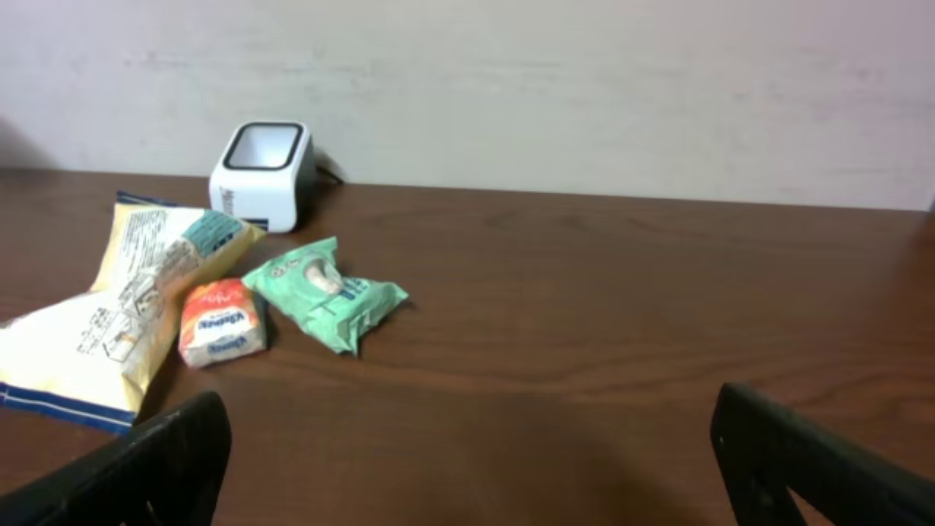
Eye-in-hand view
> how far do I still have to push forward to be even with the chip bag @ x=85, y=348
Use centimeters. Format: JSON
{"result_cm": 16.1}
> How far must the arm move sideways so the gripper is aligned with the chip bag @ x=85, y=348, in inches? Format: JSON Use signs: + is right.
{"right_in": -9.0}
